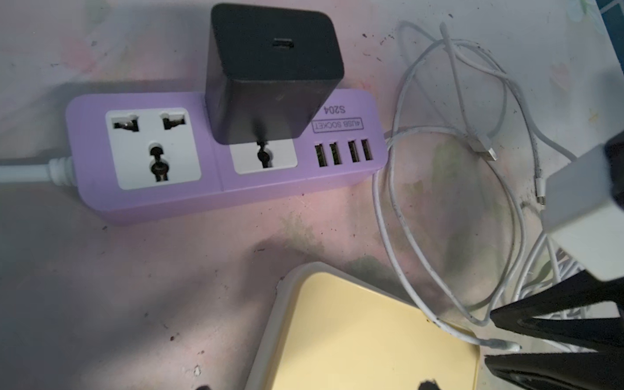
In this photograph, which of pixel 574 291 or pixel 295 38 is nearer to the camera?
pixel 295 38

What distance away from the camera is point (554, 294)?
0.16 m

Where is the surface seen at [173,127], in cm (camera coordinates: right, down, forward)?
(-6.3, -2.8, 13.9)

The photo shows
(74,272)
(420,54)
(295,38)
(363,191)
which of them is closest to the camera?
(295,38)

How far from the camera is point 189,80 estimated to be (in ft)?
0.57

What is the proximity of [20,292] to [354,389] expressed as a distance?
15.6 cm

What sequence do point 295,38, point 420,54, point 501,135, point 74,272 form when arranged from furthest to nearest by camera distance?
point 501,135
point 420,54
point 74,272
point 295,38

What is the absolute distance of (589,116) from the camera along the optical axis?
34.8 centimetres

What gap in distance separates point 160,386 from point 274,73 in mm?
143

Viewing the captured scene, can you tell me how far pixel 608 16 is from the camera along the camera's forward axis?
1.435 ft

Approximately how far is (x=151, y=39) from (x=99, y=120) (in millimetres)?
67

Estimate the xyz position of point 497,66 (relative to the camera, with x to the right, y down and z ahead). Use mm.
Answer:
(179, -114, 292)

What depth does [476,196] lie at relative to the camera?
0.809 ft

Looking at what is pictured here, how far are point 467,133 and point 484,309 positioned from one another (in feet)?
0.45

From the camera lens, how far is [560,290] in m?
0.16

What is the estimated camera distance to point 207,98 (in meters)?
0.14

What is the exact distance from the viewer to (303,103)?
126 millimetres

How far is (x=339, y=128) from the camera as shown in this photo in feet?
0.56

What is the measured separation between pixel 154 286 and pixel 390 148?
6.82 inches

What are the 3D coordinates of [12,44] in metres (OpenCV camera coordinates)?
(-0.141, -0.066, 0.147)

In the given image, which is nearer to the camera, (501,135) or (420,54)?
(420,54)

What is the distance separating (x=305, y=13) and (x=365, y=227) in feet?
0.41

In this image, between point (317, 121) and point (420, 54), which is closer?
point (317, 121)
